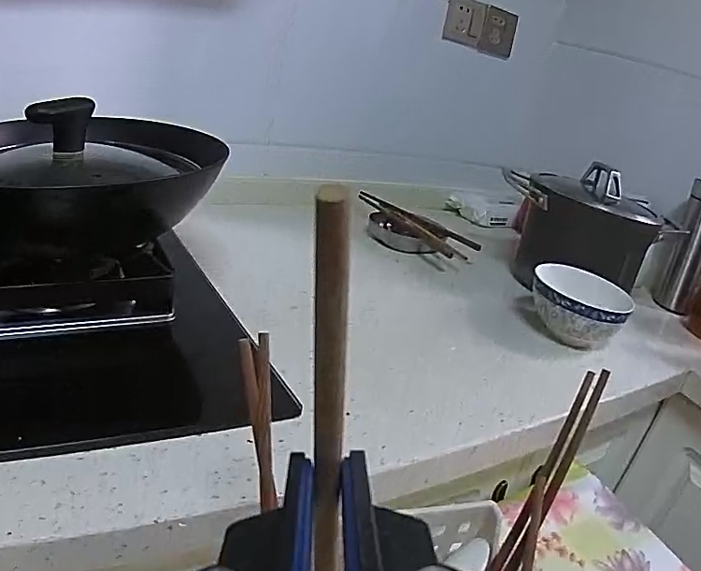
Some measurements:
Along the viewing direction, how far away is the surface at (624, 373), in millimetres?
627 millimetres
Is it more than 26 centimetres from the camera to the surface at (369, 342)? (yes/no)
Yes
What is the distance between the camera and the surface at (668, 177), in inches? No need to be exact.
37 inches
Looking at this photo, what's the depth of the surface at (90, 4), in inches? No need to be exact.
26 inches
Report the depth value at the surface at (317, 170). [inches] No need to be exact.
38 inches
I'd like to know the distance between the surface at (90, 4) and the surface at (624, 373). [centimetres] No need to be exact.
84 centimetres
